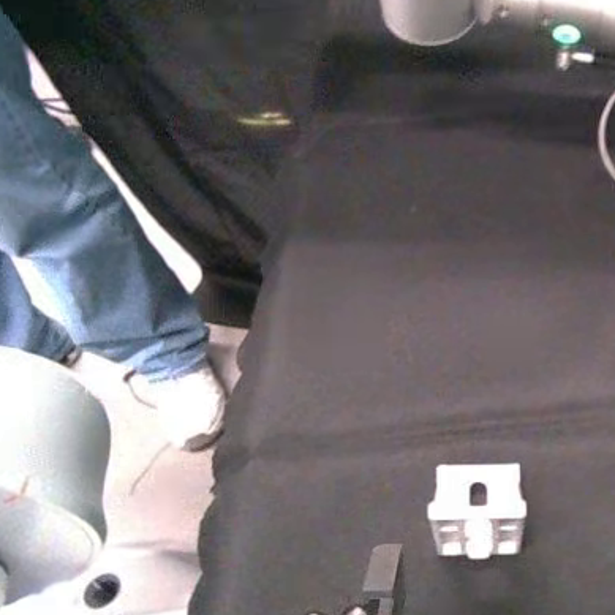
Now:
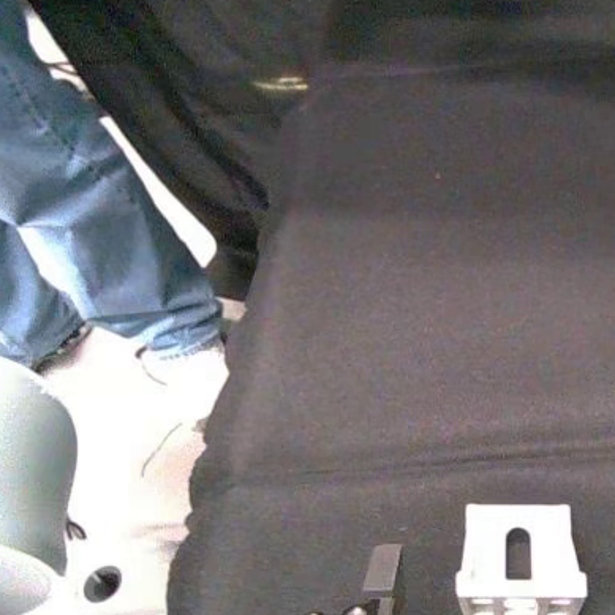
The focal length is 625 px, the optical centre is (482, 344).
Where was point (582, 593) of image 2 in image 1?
[523, 514]
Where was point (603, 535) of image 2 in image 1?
[545, 486]
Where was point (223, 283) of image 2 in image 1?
[209, 309]
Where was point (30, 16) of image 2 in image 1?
[31, 59]
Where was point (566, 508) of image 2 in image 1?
[517, 465]
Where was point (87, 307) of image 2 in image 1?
[81, 333]
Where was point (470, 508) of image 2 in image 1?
[440, 467]
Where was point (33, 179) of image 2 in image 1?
[34, 214]
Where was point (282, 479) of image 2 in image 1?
[291, 452]
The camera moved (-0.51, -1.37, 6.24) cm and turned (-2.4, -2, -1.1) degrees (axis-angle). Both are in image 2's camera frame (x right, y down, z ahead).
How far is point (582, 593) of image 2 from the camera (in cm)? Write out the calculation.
In image 1: (523, 514)
Lens distortion: small
Without the rotation = (523, 514) rotated by (2.4, 2, 1.1) degrees = (541, 488)
Parallax in y = 488 − 593 = -105 px
Pixels from centre = 488 − 344 = 144 px
Depth = (focal length × move down − pixels from centre × move ahead) / parallax = (625 × (-1.37) − 144 × 6.24) / (-105) = (-856.25 − 898.56) / (-105) = -1754.81 / (-105) = 16.7 cm
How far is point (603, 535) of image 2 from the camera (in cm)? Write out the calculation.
In image 1: (545, 486)
Lens distortion: small
Without the rotation = (545, 486) rotated by (2.4, 2, 1.1) degrees = (564, 461)
Parallax in y = 461 − 535 = -74 px
Pixels from centre = 461 − 344 = 117 px
Depth = (focal length × move down − pixels from centre × move ahead) / parallax = (625 × (-1.37) − 117 × 6.24) / (-74) = (-856.25 − 730.08) / (-74) = -1586.33 / (-74) = 21.4 cm
